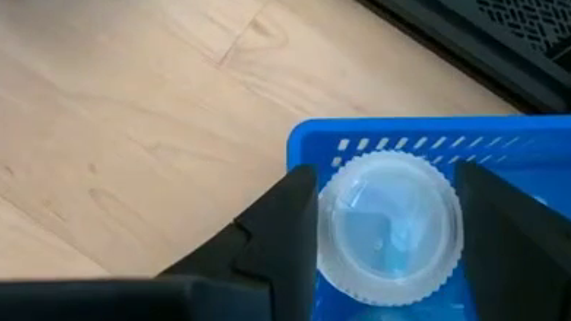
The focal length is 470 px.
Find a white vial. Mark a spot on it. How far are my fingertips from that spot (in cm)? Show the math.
Where the fingertips would meet: pixel (383, 180), depth ≈ 10.9 cm
White vial: pixel (389, 226), depth ≈ 9.9 cm
Forward = object depth − fingertip depth = 9.9 − 10.9 = -1.0 cm
Right of the fingertips ≈ 0.0 cm
Down from the fingertips ≈ 0.8 cm
Straight-line distance = √(forward² + right² + down²) = √((-1.0)² + 0.0² + 0.8²) = 1.3 cm
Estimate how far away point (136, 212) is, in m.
0.204
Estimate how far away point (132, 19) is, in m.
0.221
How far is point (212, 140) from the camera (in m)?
0.214
